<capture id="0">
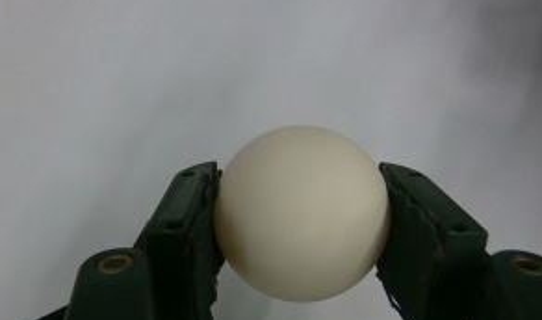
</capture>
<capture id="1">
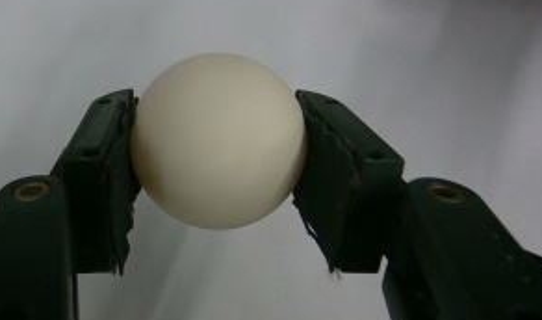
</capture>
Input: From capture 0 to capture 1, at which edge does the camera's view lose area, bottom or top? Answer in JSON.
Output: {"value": "top"}
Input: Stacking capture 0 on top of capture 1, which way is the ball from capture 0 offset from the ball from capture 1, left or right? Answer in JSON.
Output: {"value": "right"}
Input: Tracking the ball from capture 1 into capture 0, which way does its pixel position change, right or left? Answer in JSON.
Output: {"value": "right"}
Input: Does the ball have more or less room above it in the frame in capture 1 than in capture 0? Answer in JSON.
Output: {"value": "less"}
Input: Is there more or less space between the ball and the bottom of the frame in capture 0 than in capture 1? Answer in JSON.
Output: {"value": "less"}
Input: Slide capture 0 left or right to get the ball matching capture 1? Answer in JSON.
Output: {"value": "left"}
